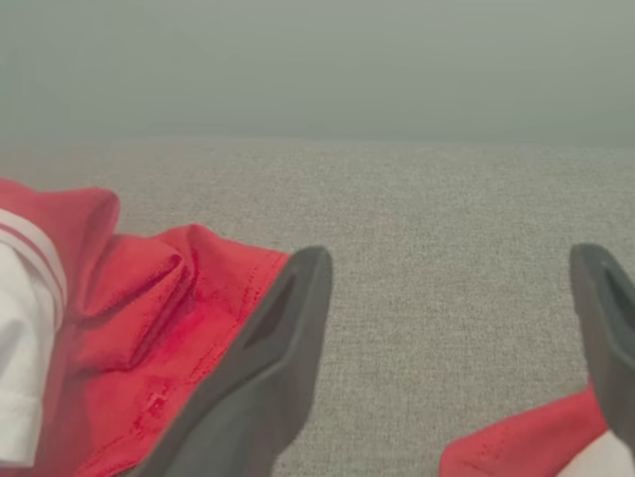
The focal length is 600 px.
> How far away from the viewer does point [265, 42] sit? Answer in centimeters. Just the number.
64.7
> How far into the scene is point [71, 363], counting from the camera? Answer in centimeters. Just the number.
23.4
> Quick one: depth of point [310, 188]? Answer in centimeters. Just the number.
34.3
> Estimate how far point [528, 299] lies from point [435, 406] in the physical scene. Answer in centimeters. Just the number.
7.0
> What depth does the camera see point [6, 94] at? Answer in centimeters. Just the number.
71.7
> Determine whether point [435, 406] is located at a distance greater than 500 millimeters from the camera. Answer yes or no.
no
